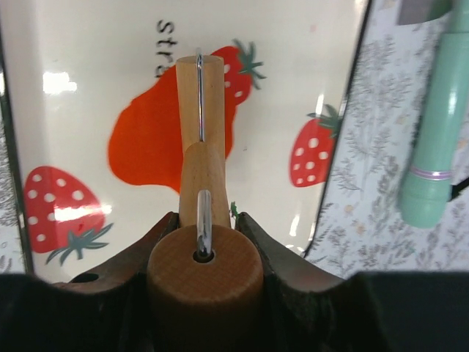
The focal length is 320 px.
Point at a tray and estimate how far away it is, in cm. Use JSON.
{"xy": [92, 50], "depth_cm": 21.0}
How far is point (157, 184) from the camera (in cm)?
26.3
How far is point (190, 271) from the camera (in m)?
0.082
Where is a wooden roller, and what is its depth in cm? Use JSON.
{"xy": [204, 292], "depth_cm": 7.6}
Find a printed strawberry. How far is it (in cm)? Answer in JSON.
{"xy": [312, 149], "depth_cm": 30.3}
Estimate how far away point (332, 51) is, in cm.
26.9
